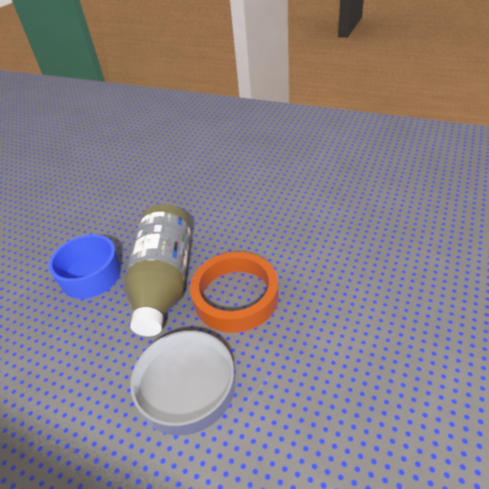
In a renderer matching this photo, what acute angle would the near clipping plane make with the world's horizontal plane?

about 46 deg

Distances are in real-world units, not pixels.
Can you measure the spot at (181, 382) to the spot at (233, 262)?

about 14.9 cm

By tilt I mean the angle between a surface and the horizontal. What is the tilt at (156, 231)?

about 5 deg

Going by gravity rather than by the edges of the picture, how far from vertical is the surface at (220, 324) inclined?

about 0 deg

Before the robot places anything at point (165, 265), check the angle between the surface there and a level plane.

about 34 deg

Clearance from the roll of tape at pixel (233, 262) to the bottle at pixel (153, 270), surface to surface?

about 0.7 cm

